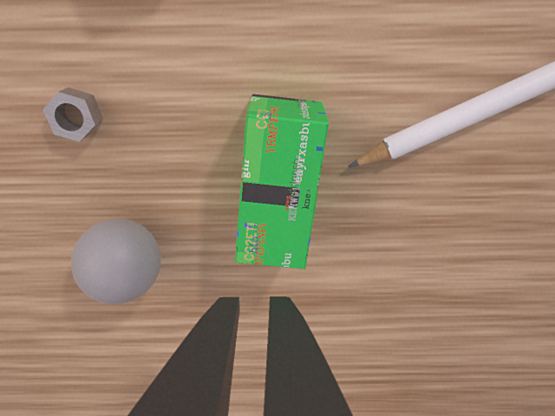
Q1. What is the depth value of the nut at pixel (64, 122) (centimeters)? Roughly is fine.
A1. 20 cm

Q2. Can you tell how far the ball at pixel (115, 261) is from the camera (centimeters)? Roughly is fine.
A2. 19 cm

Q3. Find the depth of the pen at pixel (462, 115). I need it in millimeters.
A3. 191 mm

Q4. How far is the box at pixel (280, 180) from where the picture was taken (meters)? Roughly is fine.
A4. 0.18 m

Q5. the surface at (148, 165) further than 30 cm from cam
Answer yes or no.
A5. no

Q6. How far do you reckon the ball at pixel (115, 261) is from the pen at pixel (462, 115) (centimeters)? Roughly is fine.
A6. 16 cm

